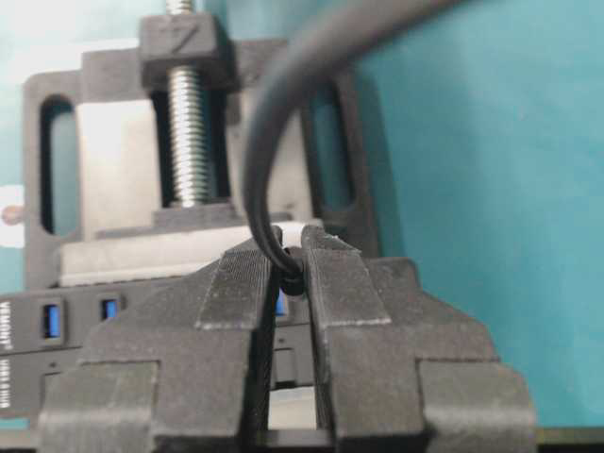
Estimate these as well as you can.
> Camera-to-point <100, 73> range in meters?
0.282 meters
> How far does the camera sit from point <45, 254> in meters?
0.276 meters
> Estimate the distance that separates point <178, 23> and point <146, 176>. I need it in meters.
0.068 meters
